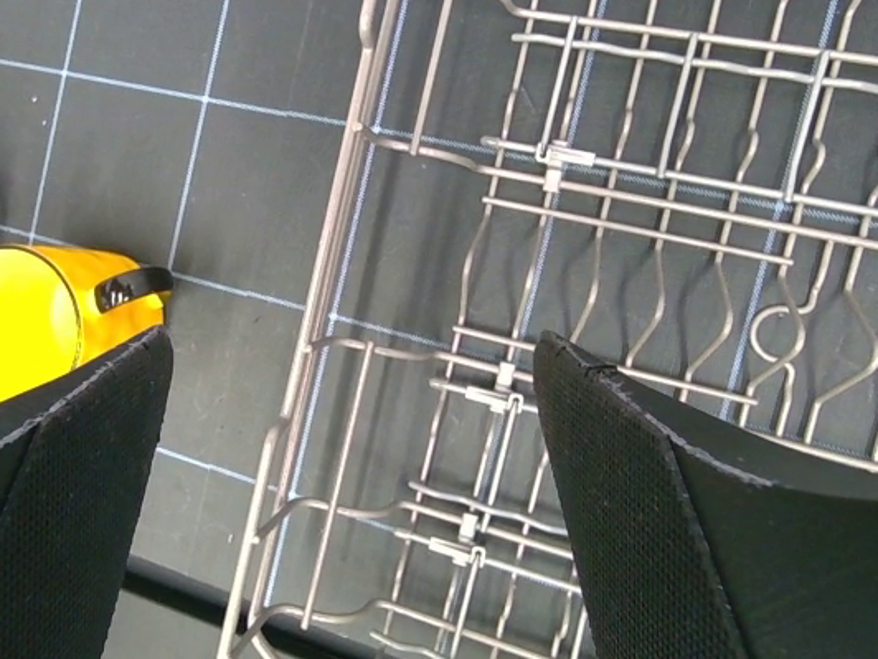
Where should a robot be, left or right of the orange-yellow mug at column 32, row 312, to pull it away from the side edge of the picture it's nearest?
right
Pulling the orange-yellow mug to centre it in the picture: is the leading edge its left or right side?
right
